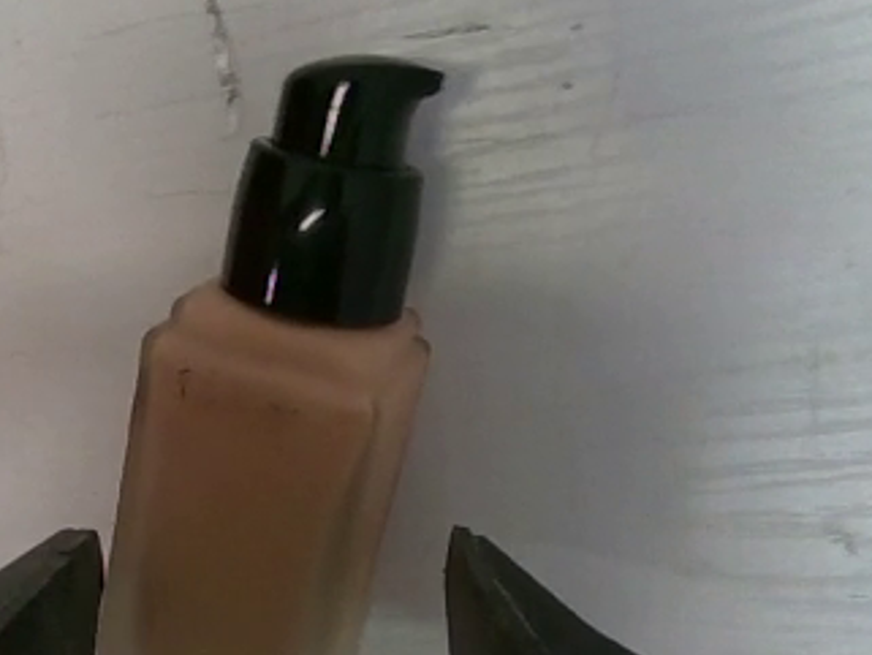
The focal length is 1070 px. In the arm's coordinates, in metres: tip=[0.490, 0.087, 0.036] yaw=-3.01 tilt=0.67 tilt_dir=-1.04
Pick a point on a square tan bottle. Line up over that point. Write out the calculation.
Square tan bottle: at (281, 373)
Going straight down, the gripper lands at: (270, 561)
Gap right in the image ~ 0.007 m
Gap up in the image ~ 0.030 m
Image right, in the arm's axes = (cos(yaw), sin(yaw)) = (cos(-3.01), sin(-3.01)) = (-0.991, -0.131)
Image up, in the arm's axes = (-sin(yaw), cos(yaw)) = (0.131, -0.991)
Move = gap right * image right + gap up * image up = 0.007 * (-0.991, -0.131) + 0.030 * (0.131, -0.991) = (-0.003, -0.031) m
Target = tip + move = (0.490, 0.087) + (-0.003, -0.031) = (0.487, 0.056) m
Length of the move = sqrt((-0.003)**2 + (-0.031)**2) = 0.031 m
Lined up before moving (within 0.02 m)? 0.031 >= 0.02, so no
